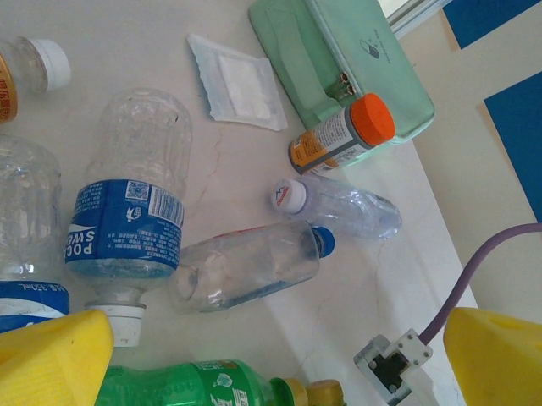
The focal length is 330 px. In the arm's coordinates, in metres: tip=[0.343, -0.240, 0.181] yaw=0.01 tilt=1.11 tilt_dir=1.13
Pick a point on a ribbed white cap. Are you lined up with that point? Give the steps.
Ribbed white cap: at (53, 57)
Going straight down, the gripper lands at: (127, 351)
Error right in the picture ~ -0.078 m
Error up in the picture ~ 0.163 m
Picture right, in the arm's axes = (cos(yaw), sin(yaw)) = (cos(0.01), sin(0.01)) = (1.000, 0.010)
Picture up, in the arm's axes = (-sin(yaw), cos(yaw)) = (-0.010, 1.000)
Move = error right * picture right + error up * picture up = -0.078 * (1.000, 0.010) + 0.163 * (-0.010, 1.000) = (-0.080, 0.162) m
New position = tip + move = (0.343, -0.240) + (-0.080, 0.162) = (0.263, -0.078) m
Length of the move = sqrt((-0.080)**2 + 0.162**2) = 0.181 m
Lined up (within 0.02 m)? 0.181 >= 0.02, so no
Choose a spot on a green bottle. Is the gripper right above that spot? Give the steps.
Green bottle: at (229, 382)
Going straight down, the gripper lands at: (127, 351)
Error right in the picture ~ 0.059 m
Error up in the picture ~ -0.015 m
Picture right, in the arm's axes = (cos(yaw), sin(yaw)) = (cos(0.01), sin(0.01)) = (1.000, 0.010)
Picture up, in the arm's axes = (-sin(yaw), cos(yaw)) = (-0.010, 1.000)
Move = error right * picture right + error up * picture up = 0.059 * (1.000, 0.010) + (-0.015) * (-0.010, 1.000) = (0.059, -0.014) m
New position = tip + move = (0.343, -0.240) + (0.059, -0.014) = (0.402, -0.254) m
Length of the move = sqrt(0.059**2 + (-0.014)**2) = 0.061 m
Lined up (within 0.02 m)? 0.061 >= 0.02, so no
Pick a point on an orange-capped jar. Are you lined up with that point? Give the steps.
Orange-capped jar: at (362, 126)
Going straight down, the gripper lands at: (127, 351)
Error right in the picture ~ 0.162 m
Error up in the picture ~ 0.202 m
Picture right, in the arm's axes = (cos(yaw), sin(yaw)) = (cos(0.01), sin(0.01)) = (1.000, 0.010)
Picture up, in the arm's axes = (-sin(yaw), cos(yaw)) = (-0.010, 1.000)
Move = error right * picture right + error up * picture up = 0.162 * (1.000, 0.010) + 0.202 * (-0.010, 1.000) = (0.160, 0.204) m
New position = tip + move = (0.343, -0.240) + (0.160, 0.204) = (0.503, -0.036) m
Length of the move = sqrt(0.160**2 + 0.204**2) = 0.259 m
Lined up (within 0.02 m)? 0.259 >= 0.02, so no
